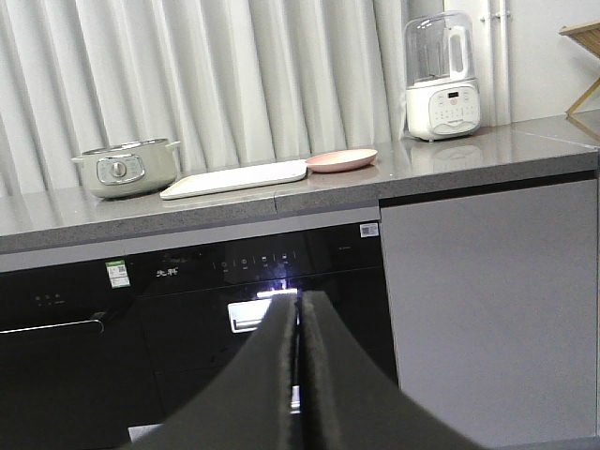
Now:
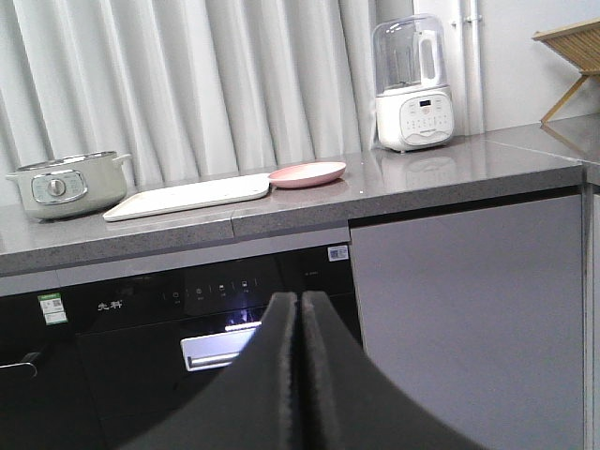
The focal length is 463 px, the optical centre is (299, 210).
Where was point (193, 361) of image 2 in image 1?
[238, 324]
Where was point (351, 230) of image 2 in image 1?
[381, 209]
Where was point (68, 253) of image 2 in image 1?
[133, 225]
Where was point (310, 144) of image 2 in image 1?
[343, 135]
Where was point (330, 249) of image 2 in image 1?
[362, 226]
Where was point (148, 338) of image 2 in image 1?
[199, 303]
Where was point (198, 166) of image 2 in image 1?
[238, 154]
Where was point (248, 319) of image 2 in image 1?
[287, 288]
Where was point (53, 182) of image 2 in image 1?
[116, 164]
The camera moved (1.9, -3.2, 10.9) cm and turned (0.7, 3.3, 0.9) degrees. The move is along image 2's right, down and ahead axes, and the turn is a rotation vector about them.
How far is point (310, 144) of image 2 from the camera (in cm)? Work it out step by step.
In image 1: (343, 135)
Lens distortion: small
Without the rotation = (343, 135) rotated by (-0.7, -3.3, -0.9) degrees = (315, 141)
Disparity in x = 315 - 310 = 5 px, too small to triangulate
Depth ≈ 152.1 cm
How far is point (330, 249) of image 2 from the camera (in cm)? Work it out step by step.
In image 1: (362, 226)
Lens distortion: small
Without the rotation = (362, 226) rotated by (-0.7, -3.3, -0.9) degrees = (335, 231)
Disparity in y = 231 - 249 = -18 px
Pixels from centre = 231 - 210 = 21 px
Depth = (focal length · move down - pixels from centre · move ahead) / disparity = (463 · (-3.2) - 21 · 10.9) / (-18) = (-1481.6 - 228.9) / (-18) = -1710.5 / (-18) = 95.0 cm
